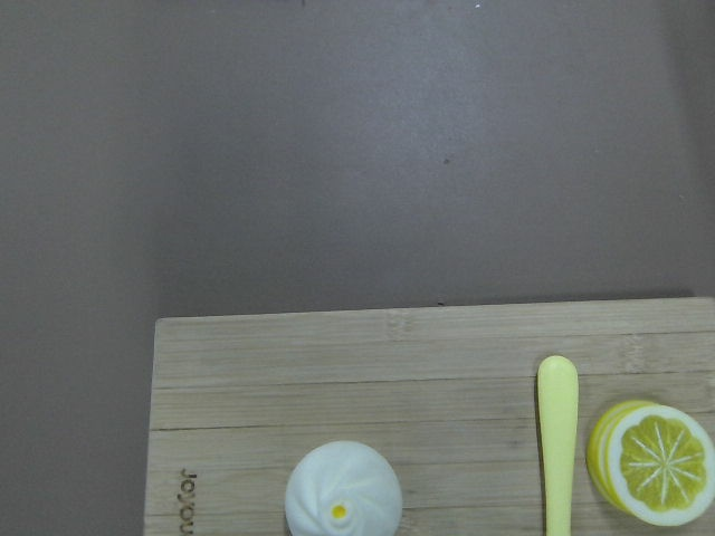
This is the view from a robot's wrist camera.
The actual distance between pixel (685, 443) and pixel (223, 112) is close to 34 cm.
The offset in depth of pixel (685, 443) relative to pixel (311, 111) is -9 cm.
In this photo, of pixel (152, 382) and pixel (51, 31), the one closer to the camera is pixel (152, 382).
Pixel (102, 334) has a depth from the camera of 32 cm.
